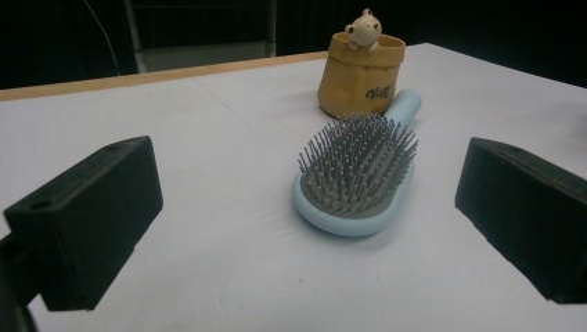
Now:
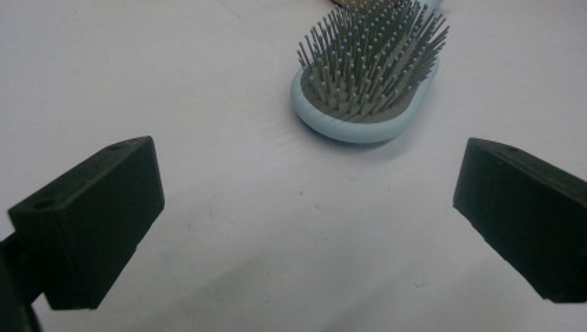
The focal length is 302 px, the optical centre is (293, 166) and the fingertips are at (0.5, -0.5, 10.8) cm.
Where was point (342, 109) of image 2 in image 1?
[335, 207]
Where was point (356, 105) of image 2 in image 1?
[346, 204]
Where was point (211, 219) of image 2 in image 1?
[221, 304]
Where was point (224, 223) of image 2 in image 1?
[233, 308]
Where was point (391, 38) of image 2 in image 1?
[372, 151]
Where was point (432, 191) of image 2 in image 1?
[416, 280]
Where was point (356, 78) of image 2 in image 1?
[346, 182]
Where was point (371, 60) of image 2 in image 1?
[357, 169]
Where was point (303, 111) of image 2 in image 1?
[303, 208]
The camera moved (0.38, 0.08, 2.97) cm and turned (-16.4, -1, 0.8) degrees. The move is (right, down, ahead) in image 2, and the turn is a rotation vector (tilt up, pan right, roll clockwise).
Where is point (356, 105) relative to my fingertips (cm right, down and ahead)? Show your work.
Same point in image 1: (346, 204)
Lens distortion: small
Corrected for the turn = (346, 204) rotated by (16.4, 1, -0.8) degrees = (352, 116)
Parallax in y = 116 - 105 = 11 px
Pixels from centre = 116 - 166 = -50 px
Depth = (focal length * move down - pixels from centre * move ahead) / parallax = (302 * 0.08 - (-50) * 2.97) / 11 = (24.16 - (-148.5)) / 11 = 172.66 / 11 = 15.7 cm
Right of the camera = (x - centre x) * depth / focal length = (356 - 293) * 15.7 / 302 = 3.3 cm
Down from the camera = (y - centre y) * depth / focal length = (105 - 166) * 15.7 / 302 = -3.2 cm
Offset = (right, down, depth) - fingertips = (3.3, -3.2, 15.7) - (0.5, -0.5, 10.8) = (2.8, -2.7, 4.9) cm
Is that point where the fingertips would close? no
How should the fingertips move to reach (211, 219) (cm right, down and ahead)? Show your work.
Same point in image 1: (221, 304)
Lens distortion: small
Corrected for the turn = (221, 304) rotated by (16.4, 1, -0.8) degrees = (233, 210)
Parallax in x = 233 - 211 = 22 px
Pixels from centre = 233 - 293 = -60 px
Depth = (focal length * move right - pixels from centre * move ahead) / parallax = (302 * 0.38 - (-60) * 2.97) / 22 = (114.76 - (-178.2)) / 22 = 292.96 / 22 = 13.3 cm
Right of the camera = (x - centre x) * depth / focal length = (211 - 293) * 13.3 / 302 = -3.6 cm
Down from the camera = (y - centre y) * depth / focal length = (219 - 166) * 13.3 / 302 = 2.3 cm
Offset = (right, down, depth) - fingertips = (-3.6, 2.3, 13.3) - (0.5, -0.5, 10.8) = (-4.1, 2.8, 2.5) cm
Is that point where the fingertips would close? no
